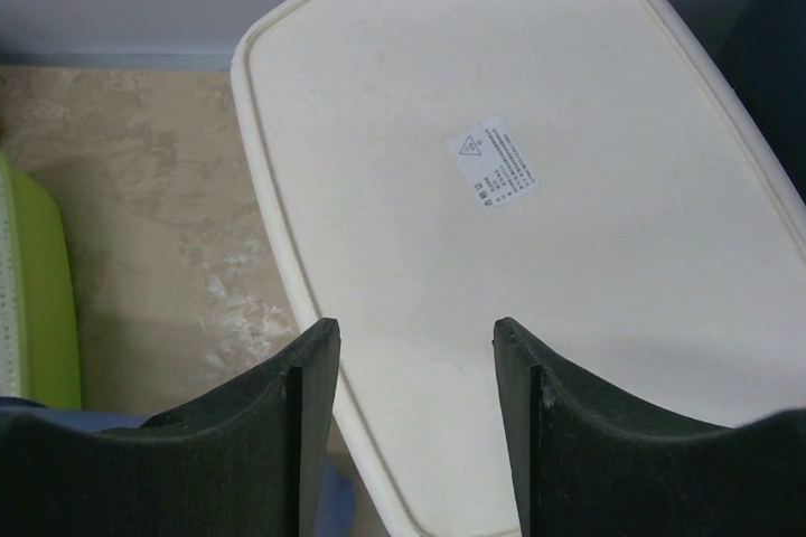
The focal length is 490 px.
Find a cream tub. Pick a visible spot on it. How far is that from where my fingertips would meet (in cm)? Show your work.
Where the fingertips would meet: pixel (416, 326), depth ~ 15.0 cm
Cream tub: pixel (564, 224), depth ~ 23.7 cm
Ahead = object depth - fingertip depth = 23.7 - 15.0 = 8.7 cm
Right of the fingertips ~ 7.2 cm
Down from the fingertips ~ -4.1 cm
Total distance = sqrt(ahead**2 + right**2 + down**2) = sqrt(8.7**2 + 7.2**2 + (-4.1)**2) = 12.0 cm
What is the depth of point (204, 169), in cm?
51.8
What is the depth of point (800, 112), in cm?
25.0
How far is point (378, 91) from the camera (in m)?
0.272
